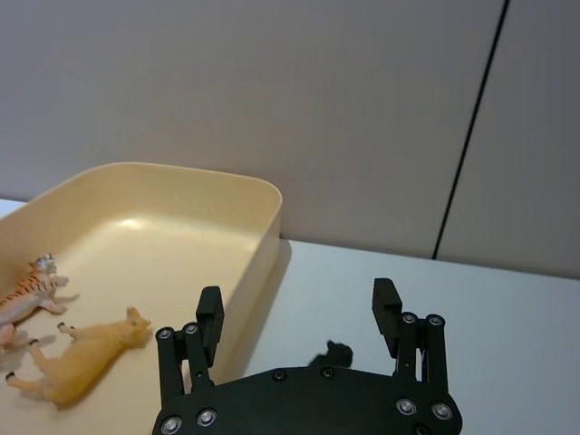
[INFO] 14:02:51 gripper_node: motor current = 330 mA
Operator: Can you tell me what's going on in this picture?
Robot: A black two-fingered gripper is held over a white surface beside a cream-coloured bin with toy animals lying in it, in front of a pale wall.
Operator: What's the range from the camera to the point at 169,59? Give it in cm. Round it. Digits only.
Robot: 35
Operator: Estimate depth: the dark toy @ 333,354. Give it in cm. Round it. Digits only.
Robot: 26
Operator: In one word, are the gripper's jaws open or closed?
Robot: Open
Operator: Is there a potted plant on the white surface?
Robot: No, there is no potted plant in view.
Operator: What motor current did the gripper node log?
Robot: The gripper node logged a motor current of 330 mA.
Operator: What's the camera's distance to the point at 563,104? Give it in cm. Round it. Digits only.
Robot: 29
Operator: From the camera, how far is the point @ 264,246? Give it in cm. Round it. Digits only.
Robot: 32
